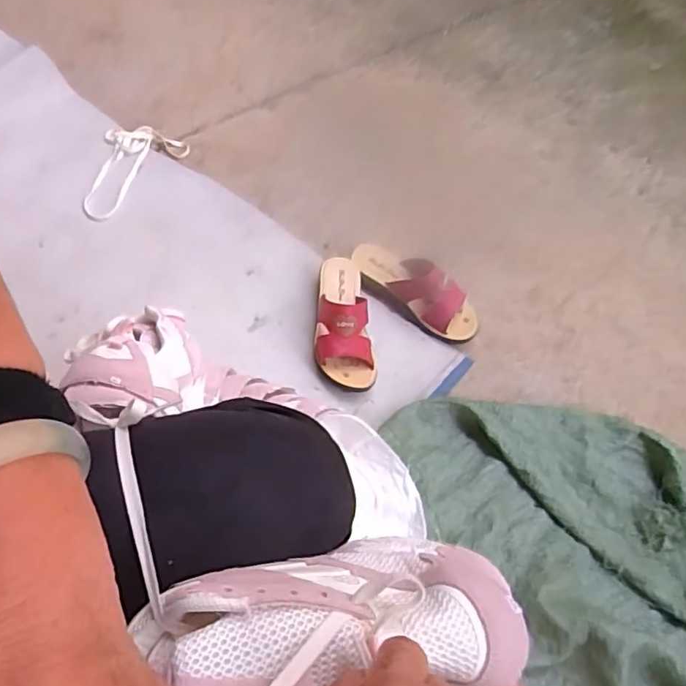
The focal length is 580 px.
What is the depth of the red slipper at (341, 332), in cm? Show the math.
Edge pixels: (333, 257), (351, 392)
Real size across the view ~ 20.4 cm
Size in the image = sqrt((351 - 333)**2 + (392 - 257)**2) = 136 px
Depth = focal length * real size / size in the image = 580 * 20.4 / 136 = 87.0 cm
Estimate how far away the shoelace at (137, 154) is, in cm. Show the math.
Edge pixels: (87, 218), (184, 141)
Real size across the view ~ 22.3 cm
Size in the image = sqrt((184 - 87)**2 + (218 - 141)**2) = 124 px
Depth = focal length * real size / size in the image = 580 * 22.3 / 124 = 104.3 cm
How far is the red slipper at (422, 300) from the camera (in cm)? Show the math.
Edge pixels: (358, 245), (475, 335)
Real size across the view ~ 23.5 cm
Size in the image = sqrt((475 - 358)**2 + (335 - 245)**2) = 148 px
Depth = focal length * real size / size in the image = 580 * 23.5 / 148 = 92.1 cm
